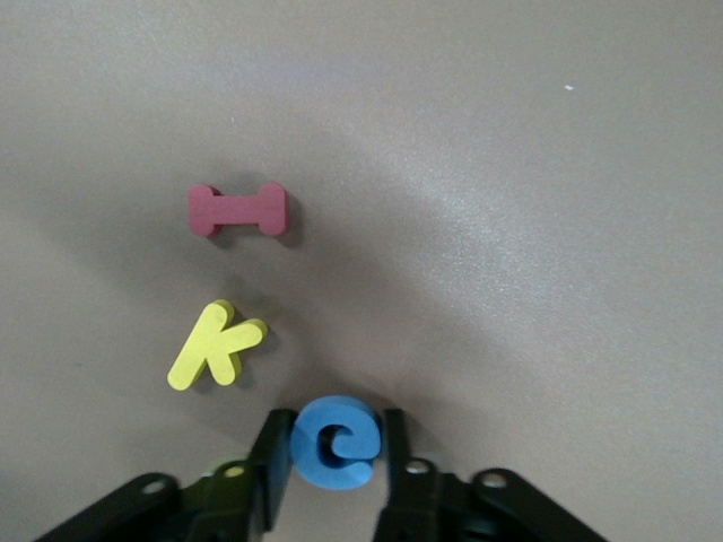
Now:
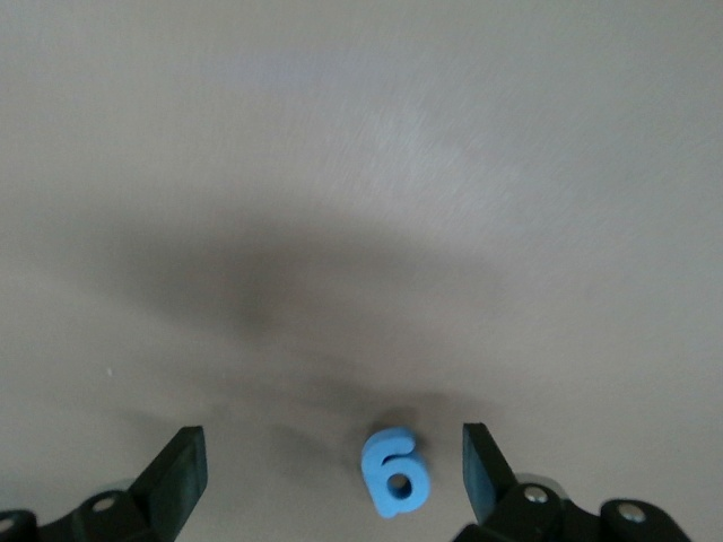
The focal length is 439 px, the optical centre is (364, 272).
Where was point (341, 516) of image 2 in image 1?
out of view
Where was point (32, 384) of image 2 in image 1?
out of view
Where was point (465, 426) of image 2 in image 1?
on the gripper
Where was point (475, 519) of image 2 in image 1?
on the gripper
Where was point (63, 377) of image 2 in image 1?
out of view
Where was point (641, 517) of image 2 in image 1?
on the gripper
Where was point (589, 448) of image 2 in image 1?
out of view
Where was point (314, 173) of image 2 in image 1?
out of view
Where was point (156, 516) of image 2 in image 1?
on the gripper
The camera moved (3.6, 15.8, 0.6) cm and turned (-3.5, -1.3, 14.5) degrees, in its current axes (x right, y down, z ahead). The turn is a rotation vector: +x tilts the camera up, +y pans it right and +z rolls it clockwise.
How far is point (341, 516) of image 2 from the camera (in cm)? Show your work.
Match in image 1: out of view, so can't triangulate
Estimated depth ~ 18.1 cm
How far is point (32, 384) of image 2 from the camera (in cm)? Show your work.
Match in image 1: out of view, so can't triangulate
Estimated depth ~ 17.2 cm
